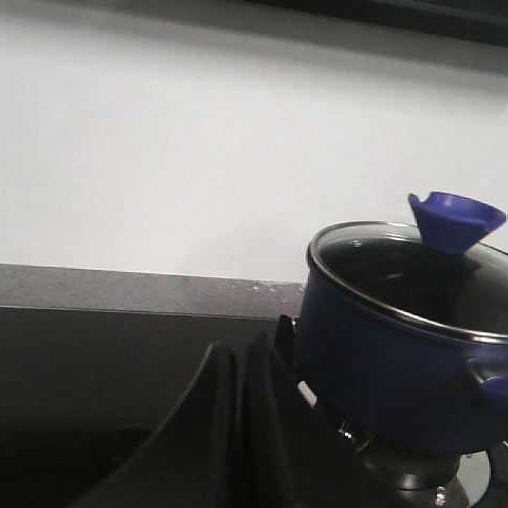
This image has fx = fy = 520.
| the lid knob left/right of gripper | right |
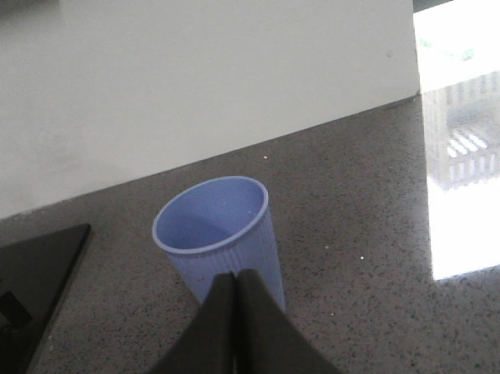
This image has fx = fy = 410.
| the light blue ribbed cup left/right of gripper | left |
